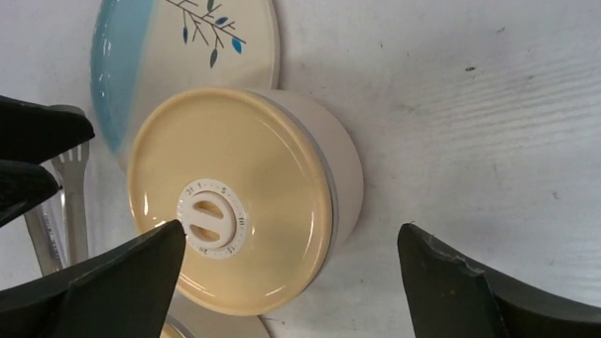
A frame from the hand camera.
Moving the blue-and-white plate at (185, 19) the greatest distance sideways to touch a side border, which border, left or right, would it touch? right
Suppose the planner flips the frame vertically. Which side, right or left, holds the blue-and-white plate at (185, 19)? left
